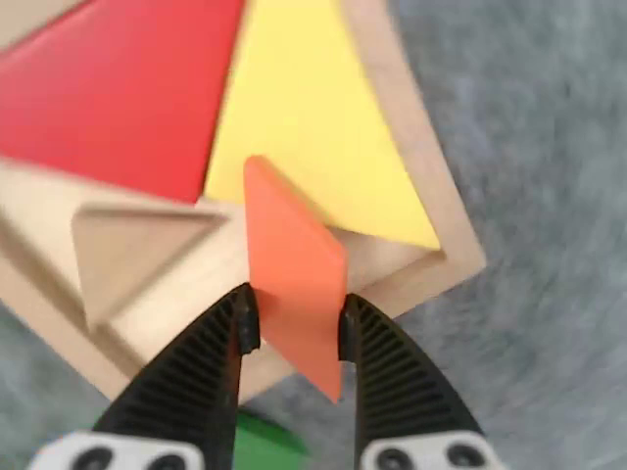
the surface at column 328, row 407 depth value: 16.5 centimeters.
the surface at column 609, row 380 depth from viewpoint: 18.1 centimeters.
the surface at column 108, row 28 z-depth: 9.6 centimeters.
